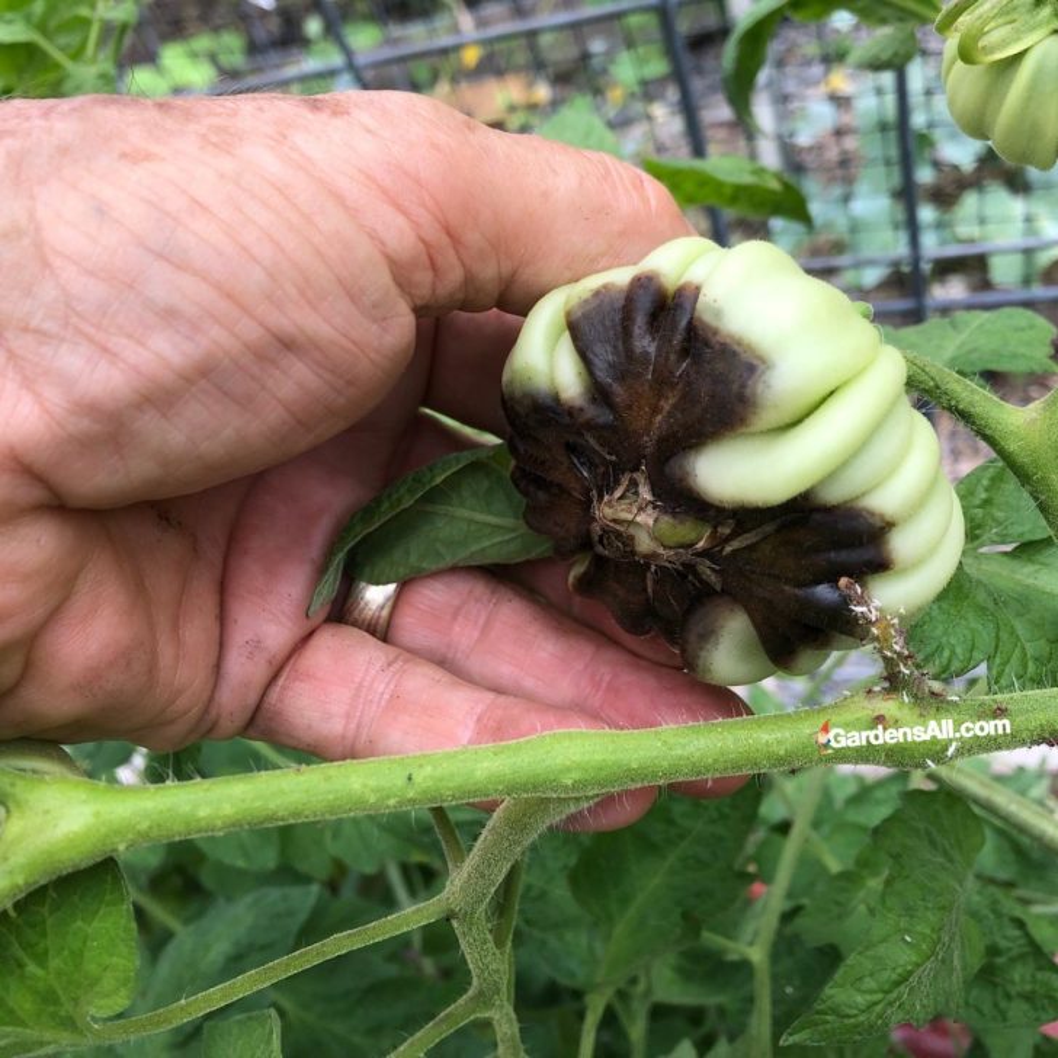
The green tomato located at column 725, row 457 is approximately 3 in in width.
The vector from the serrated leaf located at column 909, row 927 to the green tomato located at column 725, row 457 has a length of 4 in.
